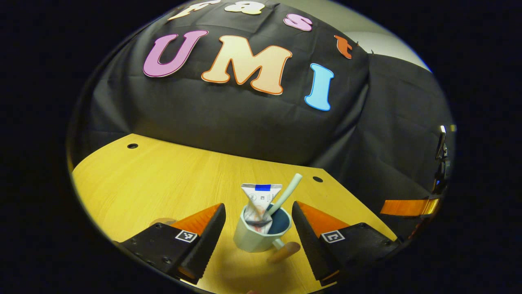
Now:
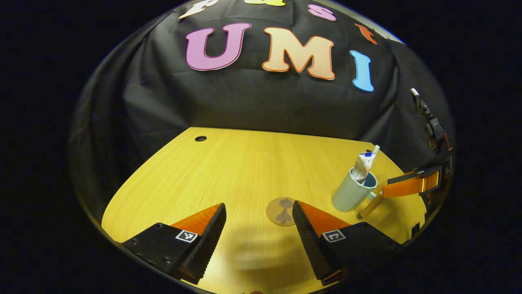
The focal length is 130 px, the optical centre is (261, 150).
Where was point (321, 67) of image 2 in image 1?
[268, 80]
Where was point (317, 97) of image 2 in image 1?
[257, 113]
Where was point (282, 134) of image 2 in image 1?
[211, 153]
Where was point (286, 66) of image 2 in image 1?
[226, 77]
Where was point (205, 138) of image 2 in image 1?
[136, 146]
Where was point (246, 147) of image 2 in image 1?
[164, 161]
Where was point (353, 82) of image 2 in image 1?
[305, 99]
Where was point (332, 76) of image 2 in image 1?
[279, 91]
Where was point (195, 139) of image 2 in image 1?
[128, 145]
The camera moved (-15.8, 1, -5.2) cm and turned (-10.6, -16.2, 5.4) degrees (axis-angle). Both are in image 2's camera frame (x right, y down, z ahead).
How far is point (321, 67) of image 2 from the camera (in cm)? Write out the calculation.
Match in image 1: (268, 80)
Lens distortion: too large to triangulate
Depth ≈ 43.6 cm
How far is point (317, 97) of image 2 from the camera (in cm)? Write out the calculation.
Match in image 1: (257, 113)
Lens distortion: too large to triangulate
Depth ≈ 52.2 cm
